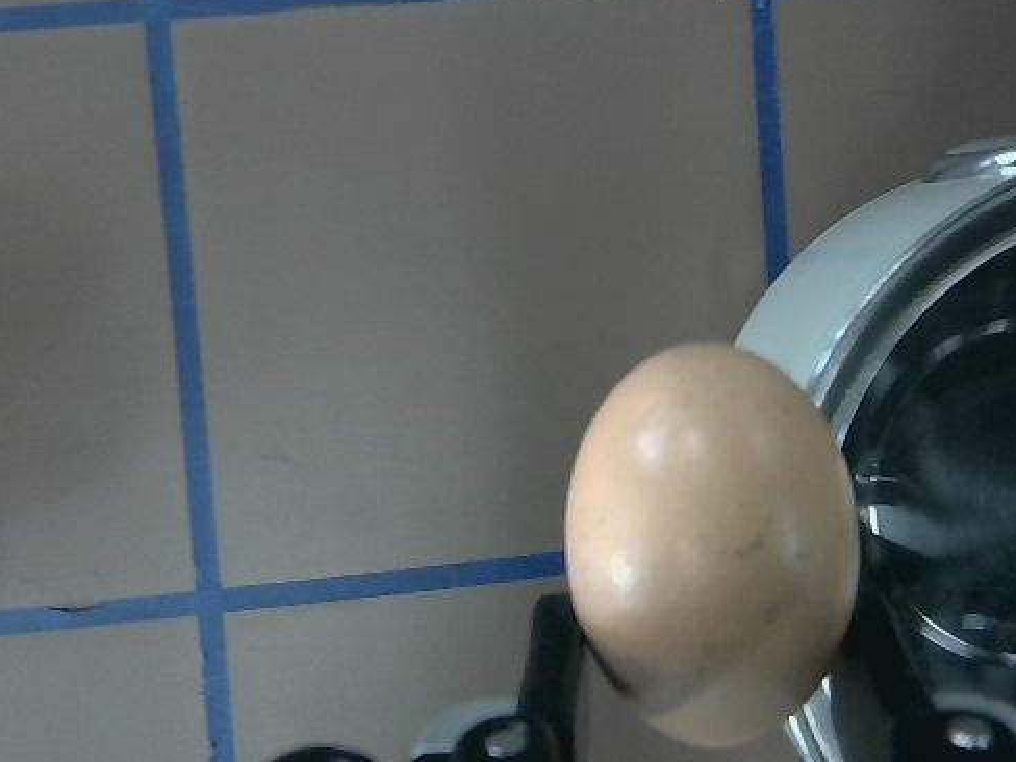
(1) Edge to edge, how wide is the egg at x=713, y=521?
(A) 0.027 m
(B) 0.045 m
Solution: B
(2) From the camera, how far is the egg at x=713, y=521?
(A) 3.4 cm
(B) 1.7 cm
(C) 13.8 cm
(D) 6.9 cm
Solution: C
